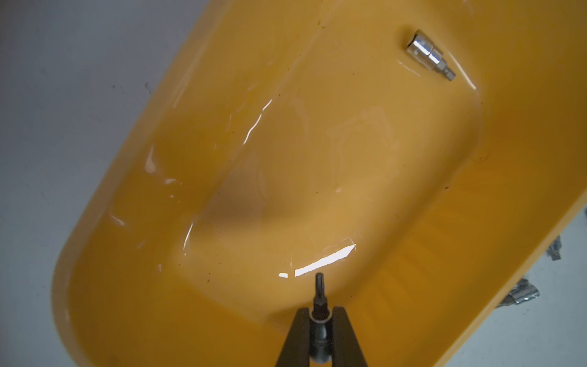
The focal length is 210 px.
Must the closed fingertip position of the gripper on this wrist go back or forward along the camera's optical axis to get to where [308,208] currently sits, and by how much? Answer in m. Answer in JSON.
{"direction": "forward", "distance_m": 0.051}

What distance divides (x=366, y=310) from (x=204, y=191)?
0.142 meters

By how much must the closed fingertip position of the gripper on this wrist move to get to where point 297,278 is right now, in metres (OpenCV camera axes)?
(-0.004, 0.013, 0.061)

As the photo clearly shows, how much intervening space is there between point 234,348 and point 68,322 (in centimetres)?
8.3

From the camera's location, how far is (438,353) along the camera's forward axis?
110mm

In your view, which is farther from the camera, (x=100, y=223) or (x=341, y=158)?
(x=341, y=158)

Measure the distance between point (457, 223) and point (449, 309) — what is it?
5.3cm

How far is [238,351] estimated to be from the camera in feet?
0.424

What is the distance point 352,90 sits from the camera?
0.444 feet

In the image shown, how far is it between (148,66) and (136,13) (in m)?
0.026

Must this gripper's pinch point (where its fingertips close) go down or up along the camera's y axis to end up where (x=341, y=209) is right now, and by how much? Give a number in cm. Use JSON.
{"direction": "up", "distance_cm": 3.7}

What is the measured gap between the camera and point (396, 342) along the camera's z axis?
0.423 ft

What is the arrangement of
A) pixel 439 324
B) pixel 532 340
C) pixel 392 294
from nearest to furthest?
pixel 439 324, pixel 392 294, pixel 532 340

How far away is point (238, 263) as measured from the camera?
14.8 cm

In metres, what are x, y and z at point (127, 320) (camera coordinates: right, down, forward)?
(-0.084, 0.058, 0.098)

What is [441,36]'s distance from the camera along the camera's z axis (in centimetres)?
13.5

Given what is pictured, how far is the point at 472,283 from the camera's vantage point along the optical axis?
0.118 m

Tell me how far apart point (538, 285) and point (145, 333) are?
31.5 centimetres

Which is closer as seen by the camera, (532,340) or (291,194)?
(291,194)

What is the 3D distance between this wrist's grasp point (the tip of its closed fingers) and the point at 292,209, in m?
0.063

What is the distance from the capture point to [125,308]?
9.8cm

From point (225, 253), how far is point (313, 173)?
8.2cm

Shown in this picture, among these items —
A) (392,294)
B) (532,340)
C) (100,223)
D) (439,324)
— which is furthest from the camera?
(532,340)

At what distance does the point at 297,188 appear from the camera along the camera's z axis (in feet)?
0.469

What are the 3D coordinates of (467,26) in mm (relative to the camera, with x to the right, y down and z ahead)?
(101, -94, 125)

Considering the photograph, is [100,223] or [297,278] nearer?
[100,223]

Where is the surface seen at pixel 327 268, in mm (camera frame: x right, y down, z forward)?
(20, 57, 158)
